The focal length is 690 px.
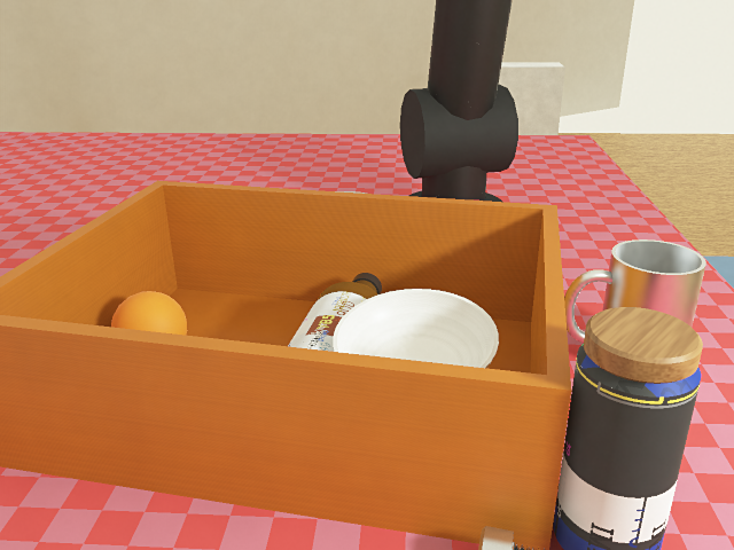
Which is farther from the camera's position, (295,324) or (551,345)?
(295,324)

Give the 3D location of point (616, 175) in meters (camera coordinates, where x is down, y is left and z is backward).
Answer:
(-0.160, -0.403, -1.113)

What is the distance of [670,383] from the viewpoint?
0.35m

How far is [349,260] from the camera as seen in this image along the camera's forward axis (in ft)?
2.26

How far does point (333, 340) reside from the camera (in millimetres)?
497

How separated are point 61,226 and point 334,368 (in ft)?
2.22

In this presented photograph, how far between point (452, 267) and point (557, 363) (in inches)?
11.15

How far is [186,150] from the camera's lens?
128.0 centimetres

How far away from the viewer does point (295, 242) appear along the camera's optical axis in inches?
27.27

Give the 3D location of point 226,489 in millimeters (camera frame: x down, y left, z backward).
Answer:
(142, 93, -455)

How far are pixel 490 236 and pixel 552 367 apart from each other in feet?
0.89

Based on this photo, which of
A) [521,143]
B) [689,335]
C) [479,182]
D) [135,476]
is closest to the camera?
[689,335]

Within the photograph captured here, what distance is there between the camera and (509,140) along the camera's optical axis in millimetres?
816

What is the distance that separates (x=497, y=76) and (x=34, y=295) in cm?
53.7

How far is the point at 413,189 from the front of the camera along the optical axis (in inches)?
41.68

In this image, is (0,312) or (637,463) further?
(0,312)

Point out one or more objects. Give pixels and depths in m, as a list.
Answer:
- bowl (419, 329): 0.540 m
- jar (626, 430): 0.356 m

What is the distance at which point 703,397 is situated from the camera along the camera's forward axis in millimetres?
563
